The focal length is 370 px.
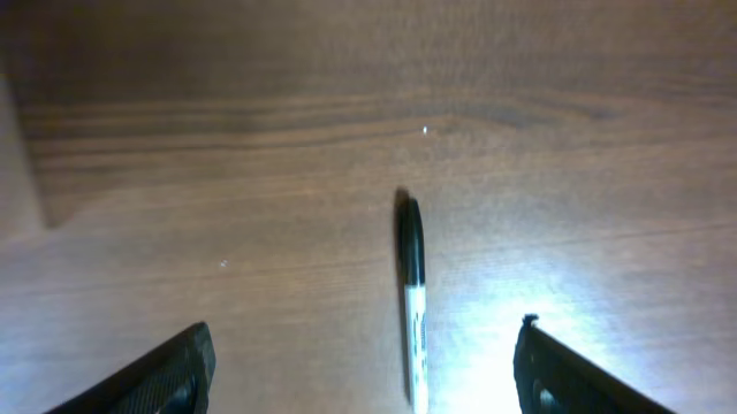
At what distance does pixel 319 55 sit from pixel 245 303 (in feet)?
0.50

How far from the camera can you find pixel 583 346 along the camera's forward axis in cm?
24.2

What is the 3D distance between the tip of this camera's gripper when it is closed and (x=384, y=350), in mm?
150

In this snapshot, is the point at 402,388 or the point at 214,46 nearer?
the point at 214,46

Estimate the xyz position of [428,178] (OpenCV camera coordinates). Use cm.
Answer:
(3.8, -1.6, 22.3)

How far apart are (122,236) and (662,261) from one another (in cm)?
33.4

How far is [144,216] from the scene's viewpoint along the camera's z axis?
0.705 feet

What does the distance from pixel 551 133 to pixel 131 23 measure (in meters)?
0.25

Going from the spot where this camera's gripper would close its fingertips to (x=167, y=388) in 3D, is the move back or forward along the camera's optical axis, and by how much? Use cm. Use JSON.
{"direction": "back", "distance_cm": 2.1}

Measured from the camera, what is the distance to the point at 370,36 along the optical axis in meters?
0.21

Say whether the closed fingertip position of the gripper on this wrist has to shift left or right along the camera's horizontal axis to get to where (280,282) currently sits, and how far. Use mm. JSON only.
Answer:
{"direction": "left", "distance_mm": 51}

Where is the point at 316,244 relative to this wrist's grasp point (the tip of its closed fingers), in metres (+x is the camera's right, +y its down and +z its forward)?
(-0.029, -0.012, 0.128)

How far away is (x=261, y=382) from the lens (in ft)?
0.76

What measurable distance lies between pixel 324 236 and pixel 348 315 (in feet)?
0.17

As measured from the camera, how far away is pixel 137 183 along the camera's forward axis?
21.3 cm

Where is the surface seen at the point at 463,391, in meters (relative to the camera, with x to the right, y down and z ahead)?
(0.063, 0.120, 0.240)

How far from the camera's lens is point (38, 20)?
0.20 meters

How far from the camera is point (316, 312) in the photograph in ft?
0.75

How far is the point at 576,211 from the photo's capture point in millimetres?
231

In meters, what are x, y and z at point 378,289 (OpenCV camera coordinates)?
(0.008, 0.051, 0.228)

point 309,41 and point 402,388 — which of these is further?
point 402,388

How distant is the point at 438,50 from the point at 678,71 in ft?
0.49

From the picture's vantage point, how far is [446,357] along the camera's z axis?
0.775ft
